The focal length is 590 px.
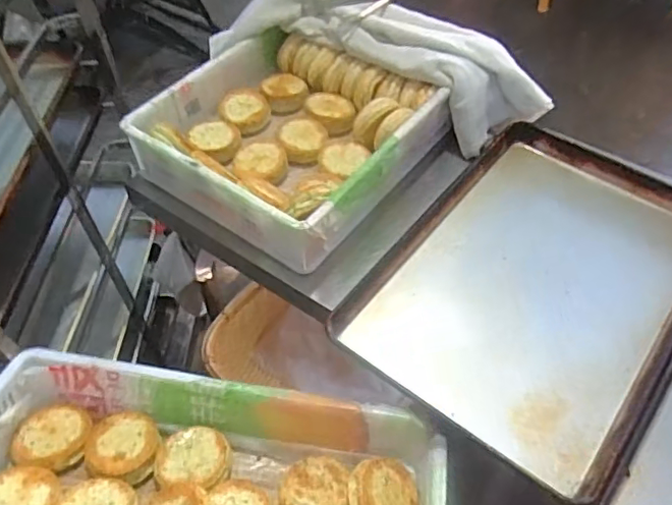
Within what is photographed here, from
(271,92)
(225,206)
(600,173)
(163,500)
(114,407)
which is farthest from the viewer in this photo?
(271,92)

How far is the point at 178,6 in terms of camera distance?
103.86 inches

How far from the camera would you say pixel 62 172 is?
94.7cm

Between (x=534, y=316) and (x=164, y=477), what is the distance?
57.4 centimetres

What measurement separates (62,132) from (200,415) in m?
0.611

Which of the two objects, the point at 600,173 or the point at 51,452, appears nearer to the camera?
the point at 51,452

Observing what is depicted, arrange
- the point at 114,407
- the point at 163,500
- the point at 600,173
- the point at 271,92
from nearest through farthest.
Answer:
the point at 163,500
the point at 114,407
the point at 600,173
the point at 271,92

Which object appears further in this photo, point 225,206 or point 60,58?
point 60,58

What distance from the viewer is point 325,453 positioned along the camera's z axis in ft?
2.689

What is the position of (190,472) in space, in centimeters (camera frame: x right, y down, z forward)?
(-19.1, 29.0, 77.1)

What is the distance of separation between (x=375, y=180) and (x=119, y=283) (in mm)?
600

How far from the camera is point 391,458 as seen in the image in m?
0.781

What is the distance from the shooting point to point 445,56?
1.050 m

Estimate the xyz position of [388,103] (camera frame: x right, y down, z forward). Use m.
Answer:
(0.094, -0.268, 1.051)

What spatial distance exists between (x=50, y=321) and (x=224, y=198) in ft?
1.506

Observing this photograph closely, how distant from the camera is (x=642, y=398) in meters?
0.776

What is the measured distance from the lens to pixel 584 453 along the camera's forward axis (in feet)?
2.473

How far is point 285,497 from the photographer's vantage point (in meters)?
0.758

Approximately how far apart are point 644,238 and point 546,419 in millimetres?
365

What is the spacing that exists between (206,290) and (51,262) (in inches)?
15.68

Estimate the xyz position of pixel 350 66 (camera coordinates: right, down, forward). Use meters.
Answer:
(0.029, -0.359, 1.132)

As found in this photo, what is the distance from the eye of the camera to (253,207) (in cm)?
89.8

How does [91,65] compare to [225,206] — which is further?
[91,65]
